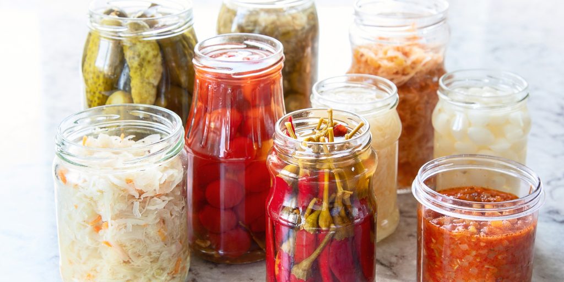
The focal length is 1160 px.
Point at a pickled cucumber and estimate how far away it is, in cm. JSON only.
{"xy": [142, 64], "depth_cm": 98.4}
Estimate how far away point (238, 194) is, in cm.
93.8
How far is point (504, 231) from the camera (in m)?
0.869
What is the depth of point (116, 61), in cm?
98.8
